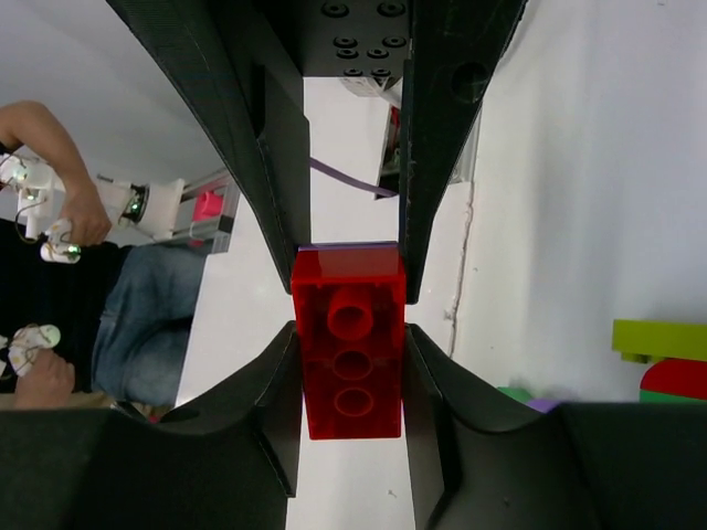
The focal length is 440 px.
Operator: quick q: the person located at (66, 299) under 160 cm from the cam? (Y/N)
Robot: Y.
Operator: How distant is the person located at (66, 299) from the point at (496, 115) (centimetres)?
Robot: Roughly 97.5 cm.
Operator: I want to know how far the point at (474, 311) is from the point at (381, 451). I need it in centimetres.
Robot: It's about 15.8 cm.
